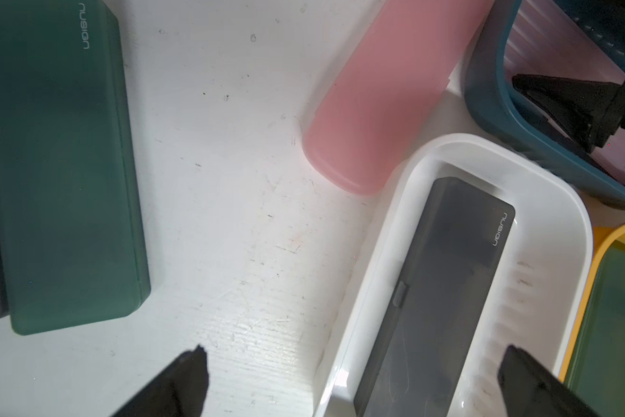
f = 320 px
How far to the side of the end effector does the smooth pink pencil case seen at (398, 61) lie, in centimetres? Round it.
Right 4 cm
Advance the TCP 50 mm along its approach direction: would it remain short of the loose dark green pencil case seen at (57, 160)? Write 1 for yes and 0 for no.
1
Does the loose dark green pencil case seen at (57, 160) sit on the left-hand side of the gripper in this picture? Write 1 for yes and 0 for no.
1
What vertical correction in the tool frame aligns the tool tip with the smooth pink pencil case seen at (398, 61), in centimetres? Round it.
Up 5 cm
